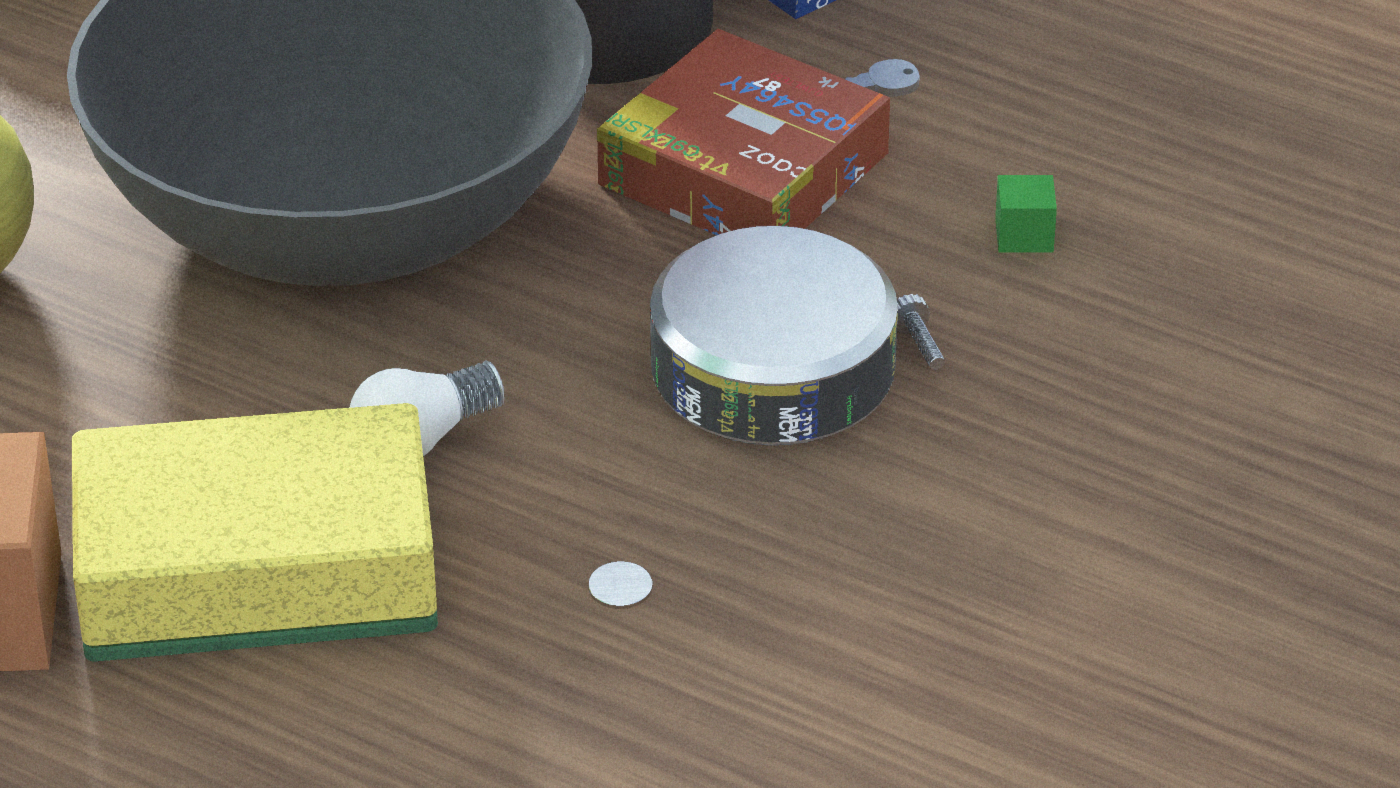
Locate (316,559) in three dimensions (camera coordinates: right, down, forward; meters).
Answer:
(-0.122, 0.052, 1.251)

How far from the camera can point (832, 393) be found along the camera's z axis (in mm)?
1333

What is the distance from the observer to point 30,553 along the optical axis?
1.230 m

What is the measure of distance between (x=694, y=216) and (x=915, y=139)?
0.324 ft

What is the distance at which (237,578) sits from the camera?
49.25 inches

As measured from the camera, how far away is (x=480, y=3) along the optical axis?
1.470 meters

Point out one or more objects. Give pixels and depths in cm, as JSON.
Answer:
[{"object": "bolt", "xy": [915, 326], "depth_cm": 138.1}, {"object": "key", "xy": [889, 78], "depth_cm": 150.3}]

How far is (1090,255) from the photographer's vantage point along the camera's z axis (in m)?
1.426

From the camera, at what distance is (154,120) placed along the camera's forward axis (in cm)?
144.7

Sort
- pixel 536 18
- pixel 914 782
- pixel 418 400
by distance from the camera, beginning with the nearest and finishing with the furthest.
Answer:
pixel 914 782
pixel 418 400
pixel 536 18

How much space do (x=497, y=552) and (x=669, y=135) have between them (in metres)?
0.204

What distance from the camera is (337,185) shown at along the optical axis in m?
1.453

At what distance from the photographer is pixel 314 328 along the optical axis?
4.580 feet

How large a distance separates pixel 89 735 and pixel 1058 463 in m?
0.339

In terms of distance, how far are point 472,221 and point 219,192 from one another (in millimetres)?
129

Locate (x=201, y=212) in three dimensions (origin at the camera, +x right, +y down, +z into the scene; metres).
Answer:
(-0.170, -0.062, 1.344)

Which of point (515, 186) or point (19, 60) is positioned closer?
point (515, 186)

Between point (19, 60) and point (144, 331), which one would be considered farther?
point (19, 60)
